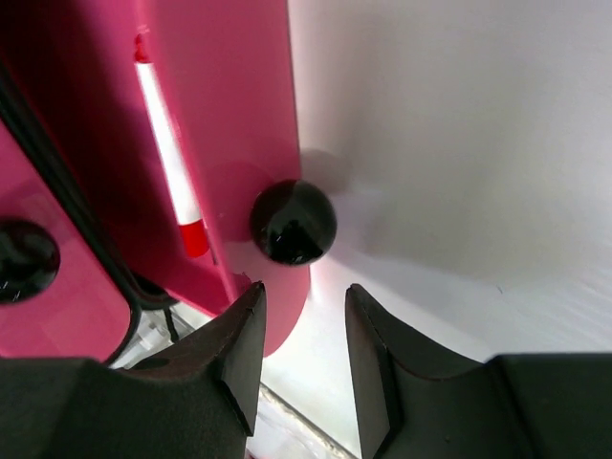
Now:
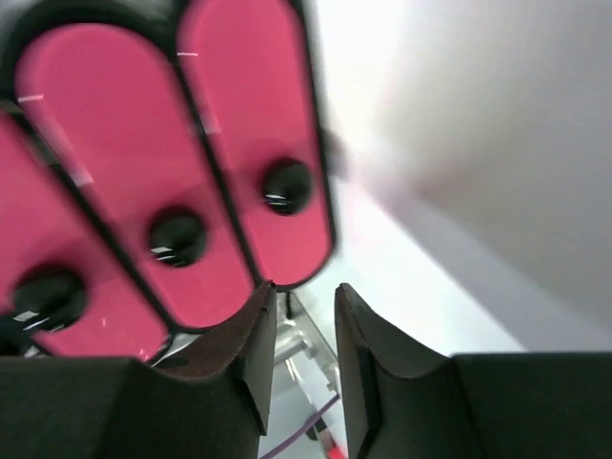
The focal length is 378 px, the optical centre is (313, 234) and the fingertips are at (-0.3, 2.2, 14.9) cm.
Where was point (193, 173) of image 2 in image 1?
[20, 172]
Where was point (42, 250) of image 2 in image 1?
out of view
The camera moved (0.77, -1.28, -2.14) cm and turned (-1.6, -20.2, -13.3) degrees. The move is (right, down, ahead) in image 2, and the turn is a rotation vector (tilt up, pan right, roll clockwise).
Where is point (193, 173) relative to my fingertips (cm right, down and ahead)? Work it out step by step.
In image 1: (20, 172)
Lens distortion: small
Corrected for the turn = (20, 172) rotated by (1.6, 20.2, 13.3) degrees = (210, 131)
Parallax in y = 131 − 173 = -42 px
Pixels from centre = 131 − 234 = -103 px
Depth = (focal length × move down − pixels from centre × move ahead) ÷ parallax = (378 × (-1.28) − (-103) × (-2.14)) ÷ (-42) = (-483.84 − 220.42) ÷ (-42) = -704.26 ÷ (-42) = 16.8 cm
Right of the camera = (x − centre x) × depth ÷ focal length = (193 − 313) × 16.8 ÷ 378 = -5.3 cm
Down from the camera = (y − centre y) × depth ÷ focal length = (173 − 234) × 16.8 ÷ 378 = -2.7 cm
Offset = (right, down, depth) − fingertips = (-5.3, -2.7, 16.8) − (-0.3, 2.2, 14.9) = (-5.0, -4.9, 1.9) cm
If I closed now, would that point be between the fingertips? no
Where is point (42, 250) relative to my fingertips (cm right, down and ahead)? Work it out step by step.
In image 1: out of view, so can't triangulate
Estimated depth ≈ 16.0 cm
Right of the camera = (x − centre x) × depth ÷ focal length = (42 − 313) × 16.0 ÷ 378 = -11.5 cm
Down from the camera = (y − centre y) × depth ÷ focal length = (250 − 234) × 16.0 ÷ 378 = 0.7 cm
Offset = (right, down, depth) − fingertips = (-11.5, 0.7, 16.0) − (-0.3, 2.2, 14.9) = (-11.2, -1.5, 1.1) cm
If I closed now, would that point be between the fingertips? no
